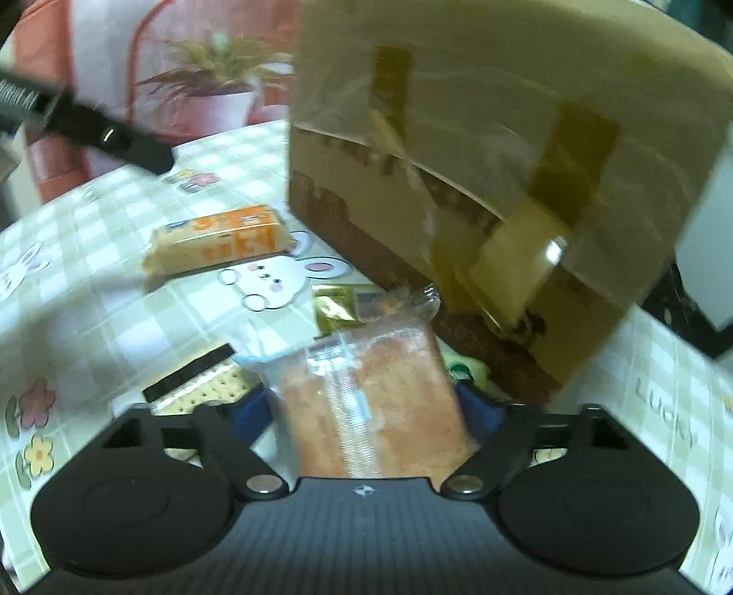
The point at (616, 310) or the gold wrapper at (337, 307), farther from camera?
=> The gold wrapper at (337, 307)
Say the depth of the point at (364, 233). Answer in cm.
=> 24.6cm
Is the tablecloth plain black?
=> No
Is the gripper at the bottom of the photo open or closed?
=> Open
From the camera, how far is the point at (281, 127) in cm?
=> 54.0cm
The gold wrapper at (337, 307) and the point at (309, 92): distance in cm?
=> 16.4cm
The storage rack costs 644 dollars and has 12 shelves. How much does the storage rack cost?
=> The storage rack costs 644 dollars.
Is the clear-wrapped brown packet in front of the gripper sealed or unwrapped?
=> Still wrapped
